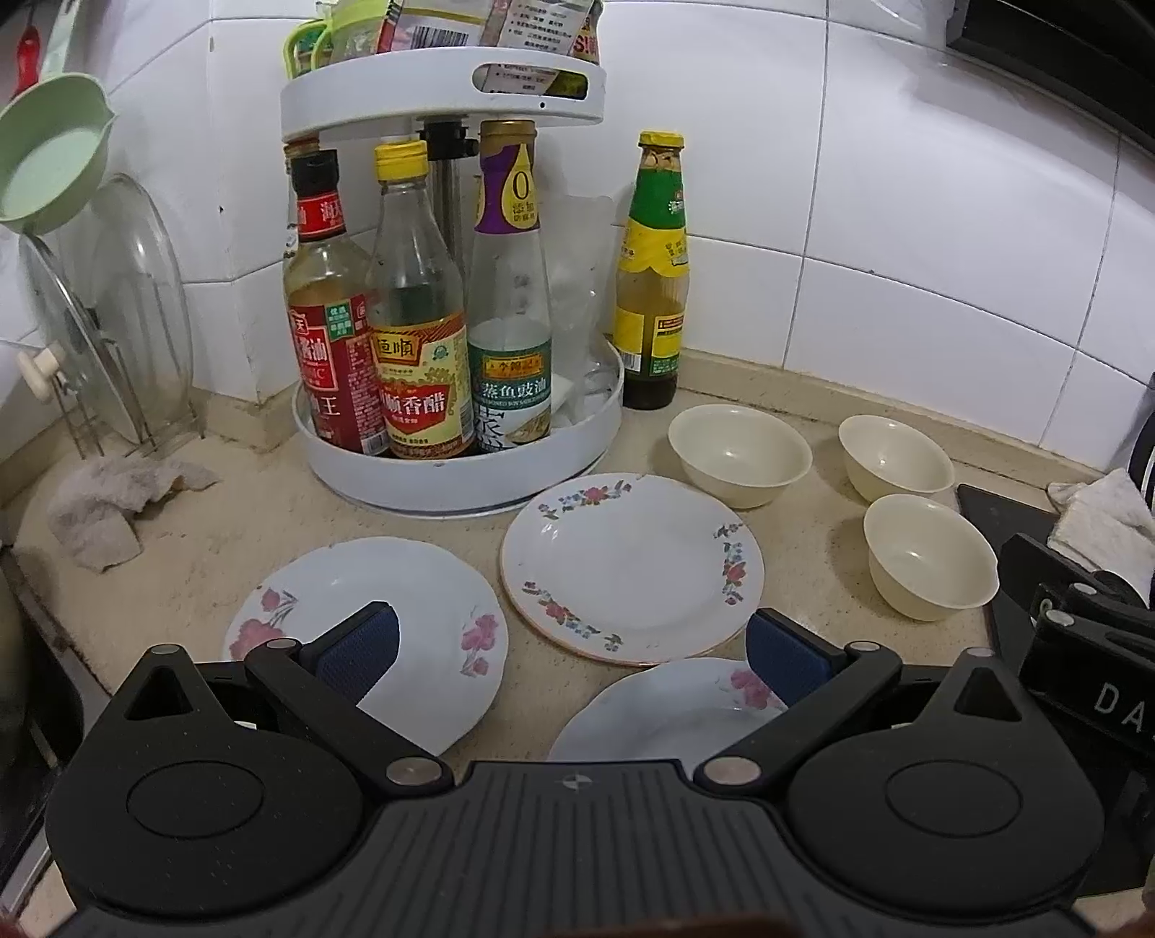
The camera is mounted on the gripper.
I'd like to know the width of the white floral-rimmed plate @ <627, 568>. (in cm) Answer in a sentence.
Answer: In reality, the white floral-rimmed plate @ <627, 568> is 17.1 centimeters wide.
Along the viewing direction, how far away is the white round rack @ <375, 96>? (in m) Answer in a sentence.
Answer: The white round rack @ <375, 96> appears at a camera distance of 0.231 meters.
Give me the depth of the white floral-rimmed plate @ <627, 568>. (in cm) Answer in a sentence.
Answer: Seen from the camera, the white floral-rimmed plate @ <627, 568> lies at a depth of 35.5 centimeters.
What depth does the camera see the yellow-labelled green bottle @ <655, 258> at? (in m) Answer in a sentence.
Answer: Measured from the camera, the yellow-labelled green bottle @ <655, 258> is 0.436 meters away.
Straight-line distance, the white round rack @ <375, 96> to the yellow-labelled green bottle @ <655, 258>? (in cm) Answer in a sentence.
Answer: The distance from the white round rack @ <375, 96> to the yellow-labelled green bottle @ <655, 258> is 27.6 centimeters.
